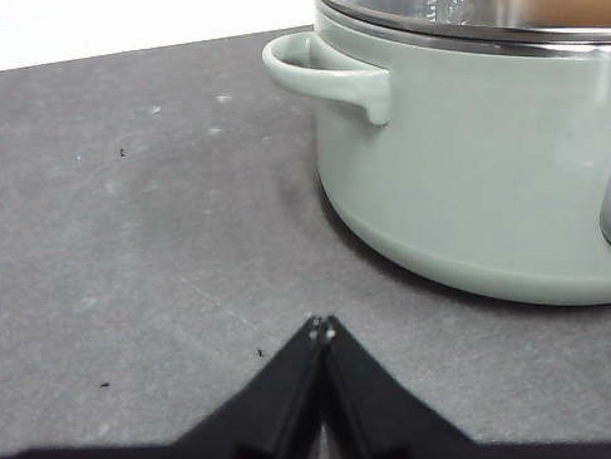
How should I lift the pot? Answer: By its side handles, keeping it level.
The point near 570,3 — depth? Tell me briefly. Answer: About 35.6 centimeters from the camera.
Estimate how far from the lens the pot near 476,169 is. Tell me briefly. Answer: Roughly 23.1 centimeters from the viewpoint.
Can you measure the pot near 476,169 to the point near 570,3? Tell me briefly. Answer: 19.9 centimeters
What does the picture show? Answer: A pale green pot with a side handle and a metal-rimmed glass lid sits on a worn dark grey surface, with the dark tips of a gripper at the bottom.
